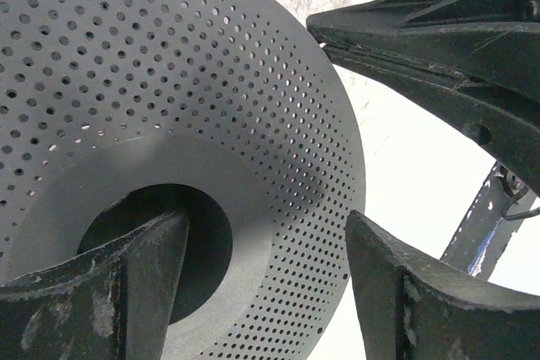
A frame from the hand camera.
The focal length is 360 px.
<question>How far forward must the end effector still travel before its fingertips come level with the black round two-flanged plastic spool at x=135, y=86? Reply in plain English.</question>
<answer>The forward offset of the black round two-flanged plastic spool at x=135, y=86 from the gripper's fingertips along the approach axis is 0.8 cm.</answer>
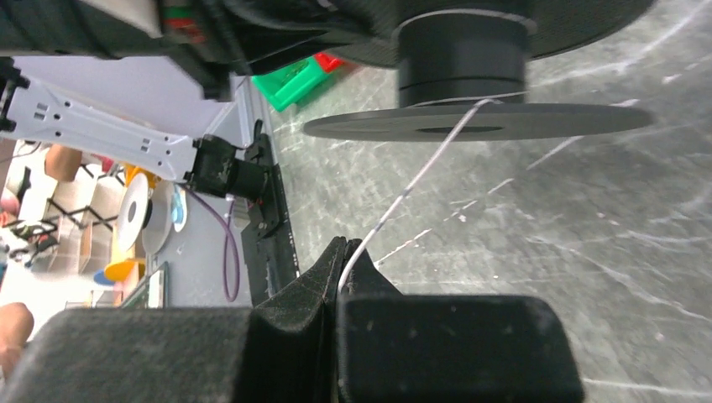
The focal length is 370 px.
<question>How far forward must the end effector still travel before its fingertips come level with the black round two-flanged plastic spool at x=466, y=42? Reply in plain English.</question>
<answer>The forward offset of the black round two-flanged plastic spool at x=466, y=42 from the gripper's fingertips along the approach axis is 10.6 cm.</answer>
